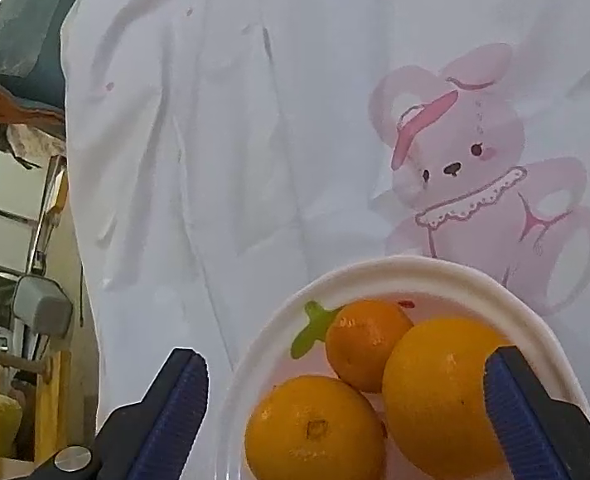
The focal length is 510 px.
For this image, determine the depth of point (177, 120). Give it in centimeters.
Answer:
around 41.6 cm
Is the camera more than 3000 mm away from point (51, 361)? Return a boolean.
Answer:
false
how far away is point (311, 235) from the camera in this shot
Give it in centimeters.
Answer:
around 28.1 cm
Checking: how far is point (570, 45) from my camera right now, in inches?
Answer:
around 7.8 in
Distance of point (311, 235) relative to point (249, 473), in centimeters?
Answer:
around 13.7 cm
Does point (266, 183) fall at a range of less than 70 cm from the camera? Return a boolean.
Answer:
true
